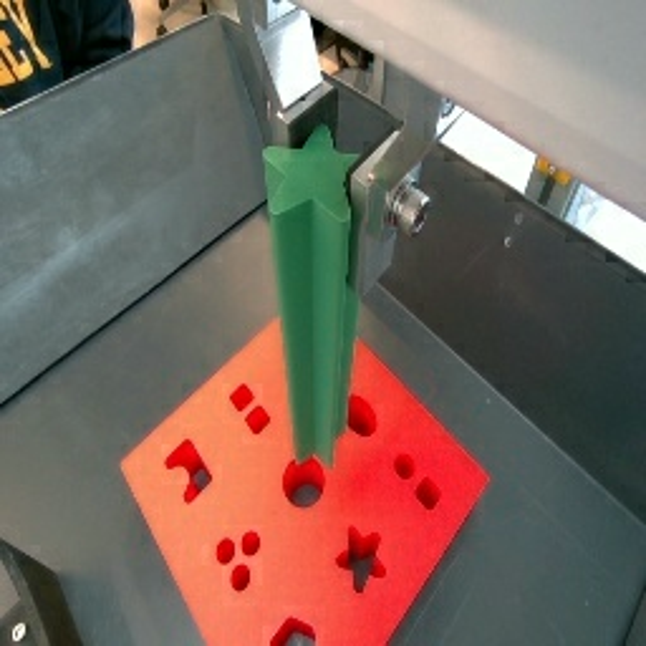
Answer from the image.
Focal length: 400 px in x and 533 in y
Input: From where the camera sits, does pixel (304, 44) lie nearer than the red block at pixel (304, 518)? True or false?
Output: true
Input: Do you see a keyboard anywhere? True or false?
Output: false
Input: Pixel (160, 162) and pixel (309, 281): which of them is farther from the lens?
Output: pixel (160, 162)
